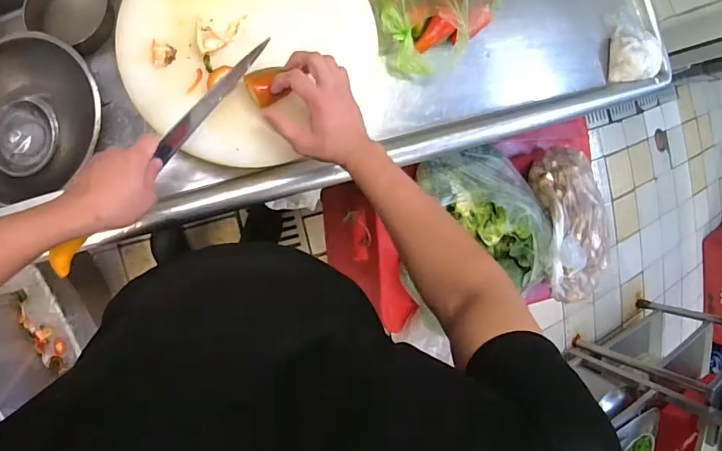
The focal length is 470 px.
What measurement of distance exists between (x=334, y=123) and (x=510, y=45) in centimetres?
48.9

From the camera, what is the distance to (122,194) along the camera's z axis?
40.8 centimetres

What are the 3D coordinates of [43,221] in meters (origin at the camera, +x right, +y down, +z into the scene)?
(-0.279, -0.001, 0.348)

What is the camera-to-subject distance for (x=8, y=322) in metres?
0.96

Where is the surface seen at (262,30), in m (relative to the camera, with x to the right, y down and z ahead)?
(-0.126, -0.269, 0.597)

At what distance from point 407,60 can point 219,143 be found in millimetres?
327

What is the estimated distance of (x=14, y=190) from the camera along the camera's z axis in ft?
2.67

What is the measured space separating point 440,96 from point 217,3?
1.289ft

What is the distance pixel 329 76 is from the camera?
0.54 m

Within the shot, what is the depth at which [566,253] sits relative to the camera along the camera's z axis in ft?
2.84

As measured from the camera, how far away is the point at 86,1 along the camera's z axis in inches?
31.49

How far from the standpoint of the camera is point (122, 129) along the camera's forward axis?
2.978 feet

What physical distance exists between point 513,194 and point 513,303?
53.8 cm

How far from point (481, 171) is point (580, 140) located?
41.9 centimetres

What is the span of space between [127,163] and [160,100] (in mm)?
166

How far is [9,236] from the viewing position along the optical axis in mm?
320

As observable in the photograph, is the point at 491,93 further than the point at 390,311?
No

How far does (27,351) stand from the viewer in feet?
3.32

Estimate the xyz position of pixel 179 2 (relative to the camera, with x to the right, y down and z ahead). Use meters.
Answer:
(-0.231, -0.304, 0.549)
